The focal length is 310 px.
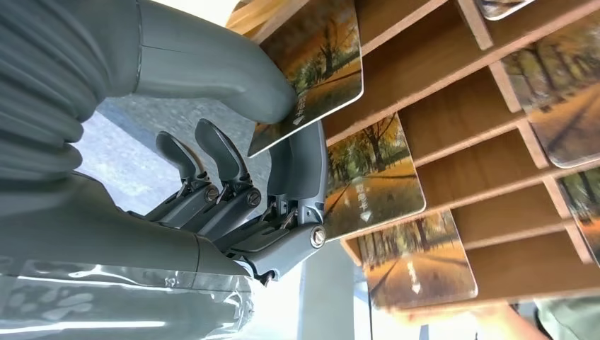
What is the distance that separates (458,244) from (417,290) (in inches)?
1.05

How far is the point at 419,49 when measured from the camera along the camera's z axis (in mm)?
109

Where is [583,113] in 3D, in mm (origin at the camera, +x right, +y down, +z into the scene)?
(79, -17, 84)

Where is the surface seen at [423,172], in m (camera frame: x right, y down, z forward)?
(0.053, -0.001, 0.131)

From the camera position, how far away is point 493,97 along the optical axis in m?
0.104

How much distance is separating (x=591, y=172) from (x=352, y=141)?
8.4cm

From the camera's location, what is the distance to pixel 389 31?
96mm

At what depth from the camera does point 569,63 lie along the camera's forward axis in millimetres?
89

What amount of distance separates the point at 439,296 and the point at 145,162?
1182mm

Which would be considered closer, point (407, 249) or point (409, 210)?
point (409, 210)

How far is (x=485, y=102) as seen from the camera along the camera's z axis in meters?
0.105

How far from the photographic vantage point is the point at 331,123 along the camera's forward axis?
12.3cm

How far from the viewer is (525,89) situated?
0.309 feet

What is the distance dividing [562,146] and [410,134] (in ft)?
0.153

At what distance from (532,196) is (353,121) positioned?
0.078 metres

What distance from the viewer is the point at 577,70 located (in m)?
0.087

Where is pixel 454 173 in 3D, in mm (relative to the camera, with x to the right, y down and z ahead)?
(62, 0, 122)

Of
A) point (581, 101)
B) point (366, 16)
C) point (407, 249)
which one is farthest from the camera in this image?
point (407, 249)

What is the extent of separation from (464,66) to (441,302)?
0.094 metres

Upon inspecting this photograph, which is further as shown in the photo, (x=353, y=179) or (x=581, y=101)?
(x=353, y=179)

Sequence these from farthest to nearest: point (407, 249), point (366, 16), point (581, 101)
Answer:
1. point (407, 249)
2. point (366, 16)
3. point (581, 101)

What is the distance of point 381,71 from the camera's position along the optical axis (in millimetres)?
117

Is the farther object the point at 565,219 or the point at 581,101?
the point at 565,219
